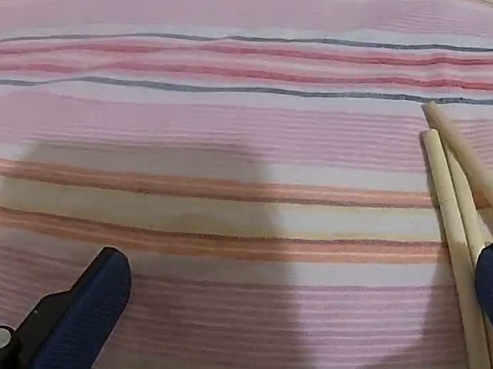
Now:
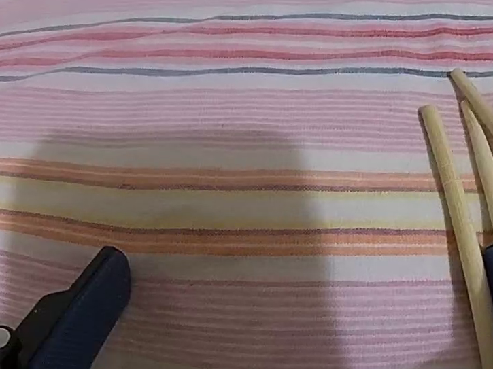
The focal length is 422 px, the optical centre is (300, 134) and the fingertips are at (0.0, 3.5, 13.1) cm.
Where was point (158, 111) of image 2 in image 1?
[176, 123]
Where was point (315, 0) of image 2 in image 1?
[324, 25]
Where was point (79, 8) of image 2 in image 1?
[95, 18]
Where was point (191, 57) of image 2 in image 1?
[207, 74]
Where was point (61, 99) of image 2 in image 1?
[78, 106]
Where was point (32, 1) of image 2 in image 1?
[46, 6]
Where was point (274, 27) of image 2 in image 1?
[286, 50]
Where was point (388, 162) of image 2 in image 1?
[391, 180]
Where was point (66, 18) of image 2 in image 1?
[81, 26]
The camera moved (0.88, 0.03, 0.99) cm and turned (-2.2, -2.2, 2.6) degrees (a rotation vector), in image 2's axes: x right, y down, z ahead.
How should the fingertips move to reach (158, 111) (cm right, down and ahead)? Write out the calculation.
Same point in image 1: (176, 123)
Lens distortion: small
Without the rotation = (176, 123) rotated by (2.2, 2.2, -2.6) degrees = (193, 112)
Parallax in x = 193 − 158 = 35 px
Pixels from centre = 193 − 300 = -107 px
Depth = (focal length × move right − pixels from centre × move ahead) / parallax = (422 × 0.88 − (-107) × 0.99) / 35 = (371.36 − (-105.93)) / 35 = 477.29 / 35 = 13.6 cm
Right of the camera ≈ -4.8 cm
Down from the camera ≈ -0.8 cm
From the fingertips = (right, down, depth) − fingertips = (-4.8, -0.8, 13.6) − (0.0, 3.5, 13.1) = (-4.8, -4.3, 0.5) cm
Would the fingertips close on that exact spot? no
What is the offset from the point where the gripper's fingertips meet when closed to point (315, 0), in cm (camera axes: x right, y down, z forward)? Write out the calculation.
Same point in image 1: (324, 25)
Lens distortion: small
Without the rotation = (324, 25) rotated by (2.2, 2.2, -2.6) degrees = (335, 6)
Parallax in x = 335 − 315 = 20 px
Pixels from centre = 335 − 300 = 35 px
Depth = (focal length × move right − pixels from centre × move ahead) / parallax = (422 × 0.88 − 35 × 0.99) / 20 = (371.36 − 34.65) / 20 = 336.71 / 20 = 16.8 cm
Right of the camera ≈ 0.6 cm
Down from the camera ≈ -5.5 cm
From the fingertips = (right, down, depth) − fingertips = (0.6, -5.5, 16.8) − (0.0, 3.5, 13.1) = (0.6, -9.0, 3.7) cm
Would the fingertips close on that exact spot? no
